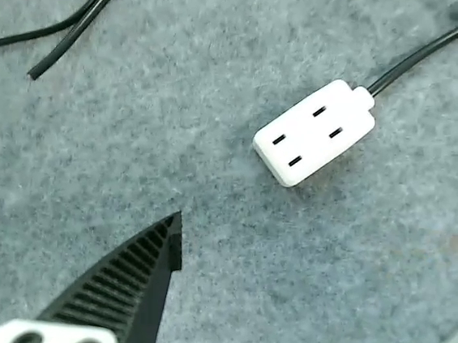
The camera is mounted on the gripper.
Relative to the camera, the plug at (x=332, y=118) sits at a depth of 0.160 m.
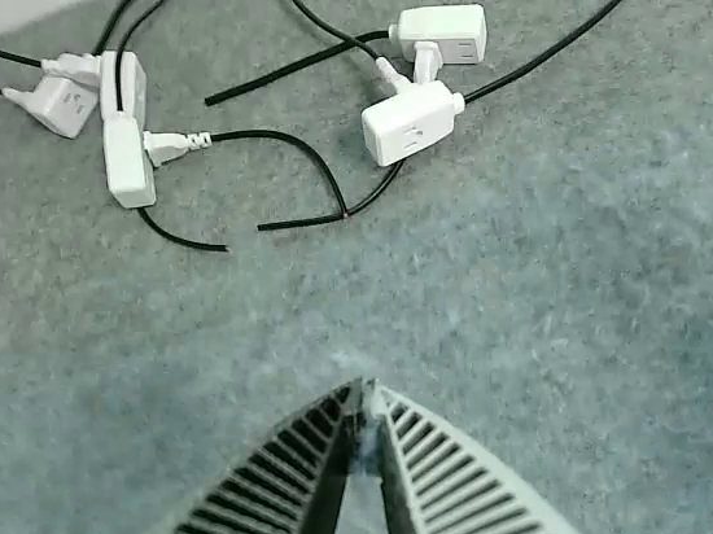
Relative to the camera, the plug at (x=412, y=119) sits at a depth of 0.305 m.
